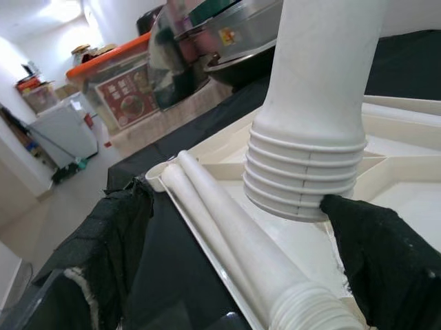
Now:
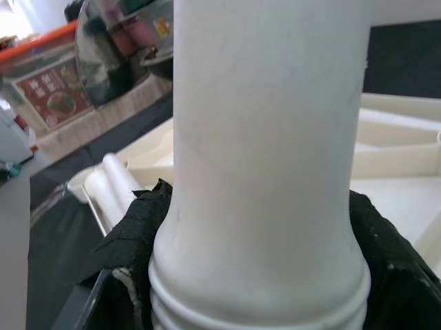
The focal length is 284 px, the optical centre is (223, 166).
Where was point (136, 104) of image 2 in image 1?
[197, 107]
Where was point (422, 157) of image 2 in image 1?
out of view
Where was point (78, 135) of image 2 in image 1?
[144, 134]
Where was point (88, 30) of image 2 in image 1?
[159, 39]
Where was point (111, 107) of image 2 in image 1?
[174, 110]
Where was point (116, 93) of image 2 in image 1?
[179, 97]
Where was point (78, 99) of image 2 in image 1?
[146, 102]
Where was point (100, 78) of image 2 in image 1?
[166, 83]
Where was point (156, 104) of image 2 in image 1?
[218, 107]
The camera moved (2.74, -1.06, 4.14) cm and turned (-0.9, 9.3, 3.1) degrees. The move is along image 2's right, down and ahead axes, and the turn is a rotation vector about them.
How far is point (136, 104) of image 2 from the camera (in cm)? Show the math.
Match in image 1: (197, 107)
Lens distortion: small
Without the rotation = (197, 107) rotated by (0.9, -9.3, -3.1) degrees = (146, 103)
Shift in x = 146 − 136 = 10 px
Pixels from centre = 146 − 223 = -77 px
Depth = (focal length × move right − pixels from centre × move ahead) ÷ shift = (284 × 2.74 − (-77) × 4.14) ÷ 10 = (778.16 − (-318.78)) ÷ 10 = 1096.94 ÷ 10 = 109.7 cm
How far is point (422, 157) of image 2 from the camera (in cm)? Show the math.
Match in image 1: out of view, so can't triangulate
Depth by eye ≈ 25.0 cm
